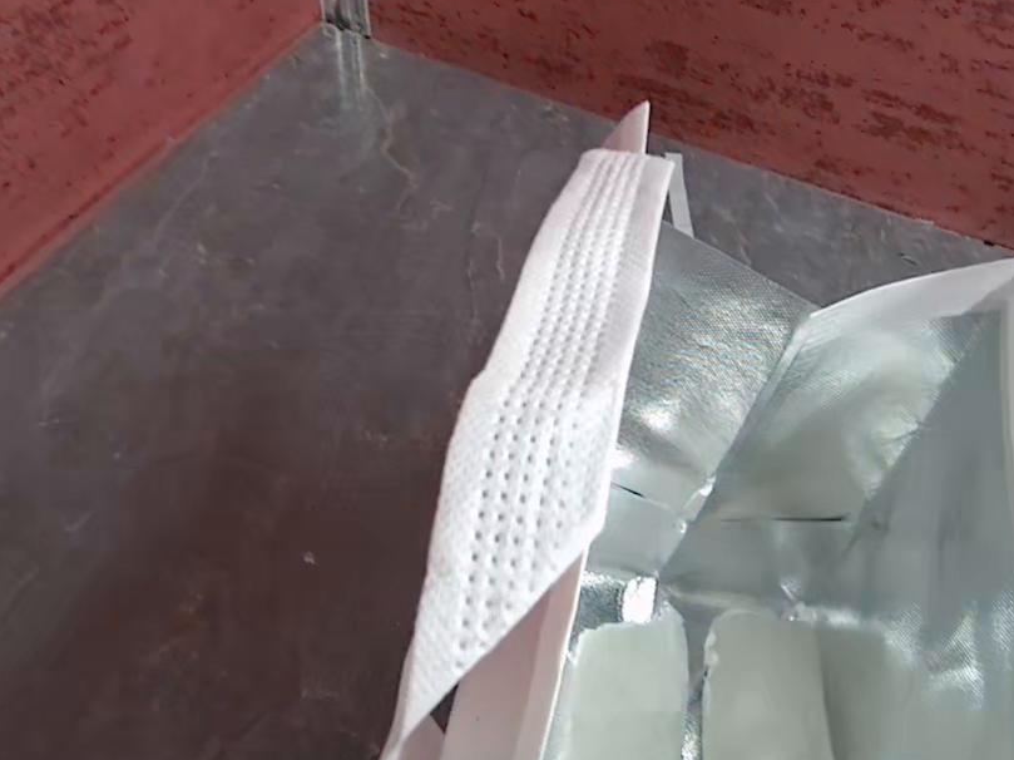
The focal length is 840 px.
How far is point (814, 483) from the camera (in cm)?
38.8
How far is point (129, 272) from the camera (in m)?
0.58
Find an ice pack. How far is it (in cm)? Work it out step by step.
Pixel: (765, 707)
Endpoints: (702, 721), (827, 721)
Apparent span = 827 − 702 = 125 px
Physical span ≈ 6.0 cm
Distance from the camera = focal length × physical span / apparent span = 840 × 6.0 / 125 = 40.3 cm
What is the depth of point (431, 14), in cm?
84.3
